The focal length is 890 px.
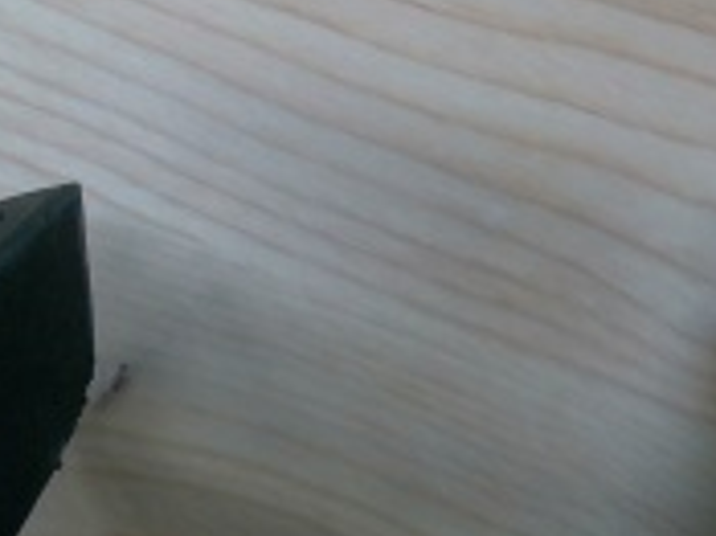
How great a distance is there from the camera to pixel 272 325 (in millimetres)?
110

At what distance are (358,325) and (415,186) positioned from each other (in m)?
0.021

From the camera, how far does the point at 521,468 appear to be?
0.338ft

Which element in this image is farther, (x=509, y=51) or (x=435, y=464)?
(x=509, y=51)

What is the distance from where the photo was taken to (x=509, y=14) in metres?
0.129

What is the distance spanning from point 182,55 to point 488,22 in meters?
0.045

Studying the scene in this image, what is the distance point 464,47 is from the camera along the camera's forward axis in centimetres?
12.6

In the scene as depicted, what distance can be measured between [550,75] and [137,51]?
0.059m

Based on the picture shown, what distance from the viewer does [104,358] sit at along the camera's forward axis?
10.8 cm

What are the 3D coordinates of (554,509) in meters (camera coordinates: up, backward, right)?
(-0.027, -0.101, 0.022)

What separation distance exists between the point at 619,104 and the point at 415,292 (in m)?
0.041

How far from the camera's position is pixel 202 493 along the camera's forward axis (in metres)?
0.102

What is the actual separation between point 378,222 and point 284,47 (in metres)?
0.031

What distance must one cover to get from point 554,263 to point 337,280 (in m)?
0.028

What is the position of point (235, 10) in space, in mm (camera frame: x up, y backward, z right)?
(38, -129, -18)

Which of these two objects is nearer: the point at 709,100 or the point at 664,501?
the point at 664,501

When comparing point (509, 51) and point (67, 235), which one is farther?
point (509, 51)

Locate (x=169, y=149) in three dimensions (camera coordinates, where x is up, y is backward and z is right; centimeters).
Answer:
(1.6, -11.9, -2.5)

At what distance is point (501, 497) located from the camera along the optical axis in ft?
0.334

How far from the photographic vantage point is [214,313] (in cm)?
11.0

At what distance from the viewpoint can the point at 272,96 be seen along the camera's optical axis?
123 mm
